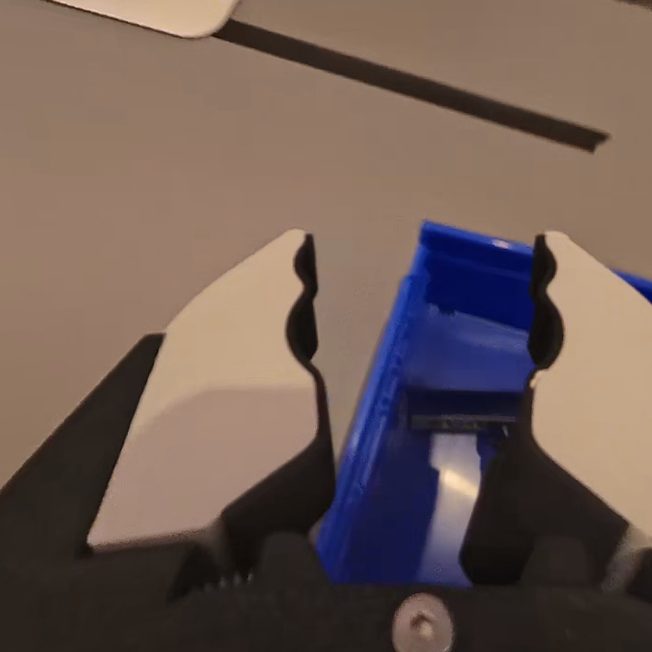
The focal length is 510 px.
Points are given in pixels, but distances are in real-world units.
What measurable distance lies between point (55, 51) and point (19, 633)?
1.713ft

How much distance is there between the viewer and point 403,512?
33.2cm

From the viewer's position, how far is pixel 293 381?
8.5 centimetres

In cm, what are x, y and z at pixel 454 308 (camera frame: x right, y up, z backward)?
(9.4, 1.4, -35.5)

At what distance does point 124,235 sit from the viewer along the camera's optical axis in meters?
0.413

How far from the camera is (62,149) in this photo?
43.9 centimetres

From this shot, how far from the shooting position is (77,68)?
1.511 feet

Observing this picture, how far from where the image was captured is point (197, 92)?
0.441 meters

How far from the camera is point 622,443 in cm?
6.7

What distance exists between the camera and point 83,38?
469 millimetres

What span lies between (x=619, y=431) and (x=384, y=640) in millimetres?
43

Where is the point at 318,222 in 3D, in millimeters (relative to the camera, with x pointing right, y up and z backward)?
(-2, 82, -397)

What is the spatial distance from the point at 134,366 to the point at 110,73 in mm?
449

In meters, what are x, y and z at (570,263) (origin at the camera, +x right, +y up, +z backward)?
(0.054, 0.014, -0.103)

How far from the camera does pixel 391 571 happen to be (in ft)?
1.066
